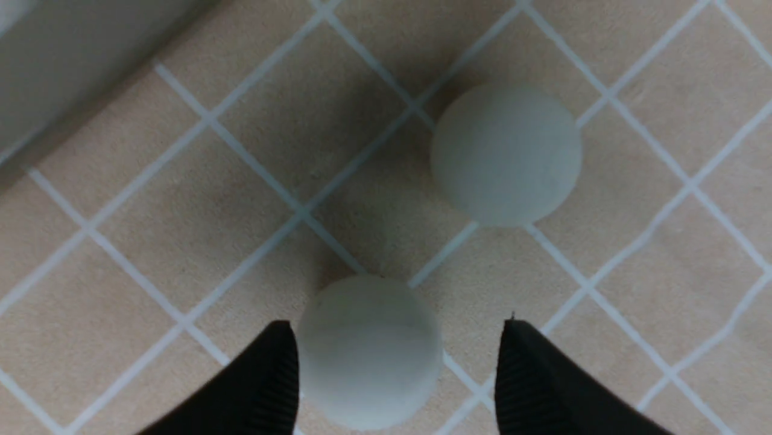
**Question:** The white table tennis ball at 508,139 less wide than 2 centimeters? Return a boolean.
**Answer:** false

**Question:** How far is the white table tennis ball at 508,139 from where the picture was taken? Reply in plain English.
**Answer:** The range from the camera to the white table tennis ball at 508,139 is 0.133 meters.

